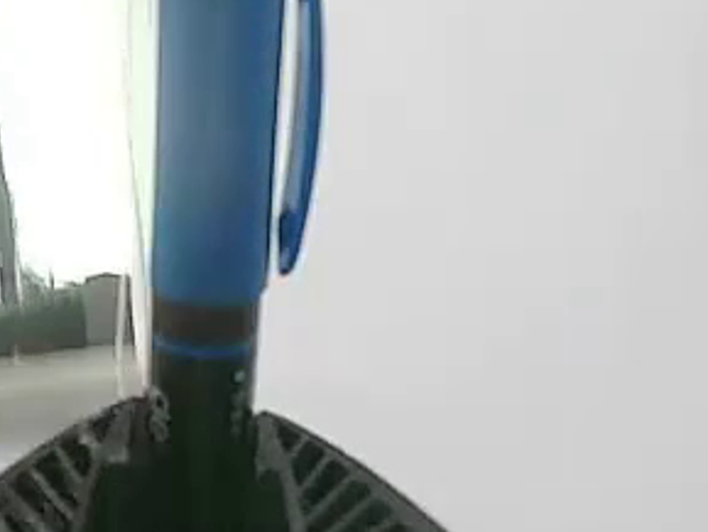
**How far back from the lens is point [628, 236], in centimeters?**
Roughly 53.9 centimeters.

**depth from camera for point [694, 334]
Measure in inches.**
Roughly 20.5 inches.

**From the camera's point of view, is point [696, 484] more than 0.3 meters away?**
Yes.

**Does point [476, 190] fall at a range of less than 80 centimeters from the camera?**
Yes.

